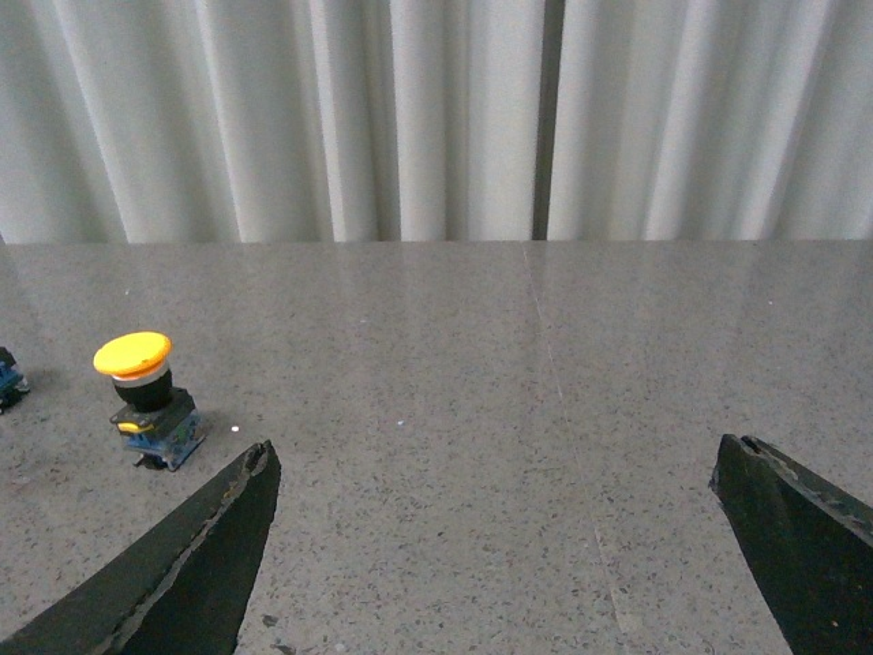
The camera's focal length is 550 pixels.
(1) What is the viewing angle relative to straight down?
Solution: around 61 deg
